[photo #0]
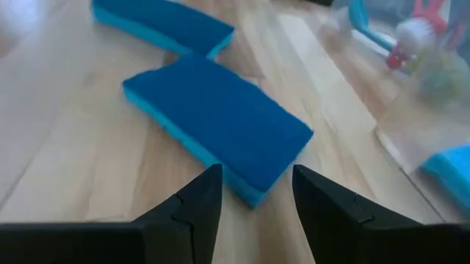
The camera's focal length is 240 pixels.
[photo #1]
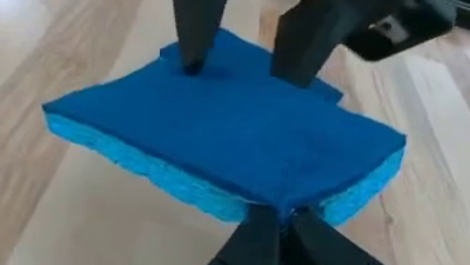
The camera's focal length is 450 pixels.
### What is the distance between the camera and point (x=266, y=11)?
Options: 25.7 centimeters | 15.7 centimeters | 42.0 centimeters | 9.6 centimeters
42.0 centimeters

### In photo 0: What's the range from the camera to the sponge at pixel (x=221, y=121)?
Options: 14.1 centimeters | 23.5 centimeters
14.1 centimeters

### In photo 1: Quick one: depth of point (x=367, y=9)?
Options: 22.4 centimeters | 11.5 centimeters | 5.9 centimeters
22.4 centimeters

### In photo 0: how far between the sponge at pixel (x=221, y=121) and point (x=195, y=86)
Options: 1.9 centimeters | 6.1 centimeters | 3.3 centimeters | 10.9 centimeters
3.3 centimeters

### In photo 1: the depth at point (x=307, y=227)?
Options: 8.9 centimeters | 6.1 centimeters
8.9 centimeters

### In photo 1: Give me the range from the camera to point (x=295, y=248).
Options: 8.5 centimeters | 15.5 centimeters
8.5 centimeters

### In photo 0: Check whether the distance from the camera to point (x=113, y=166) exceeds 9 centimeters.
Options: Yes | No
Yes

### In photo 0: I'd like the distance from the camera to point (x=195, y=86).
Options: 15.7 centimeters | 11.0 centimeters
15.7 centimeters

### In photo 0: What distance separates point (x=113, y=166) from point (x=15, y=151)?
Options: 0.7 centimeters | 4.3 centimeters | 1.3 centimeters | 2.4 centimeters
4.3 centimeters

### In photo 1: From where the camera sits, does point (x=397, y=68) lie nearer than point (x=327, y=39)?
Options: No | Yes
No

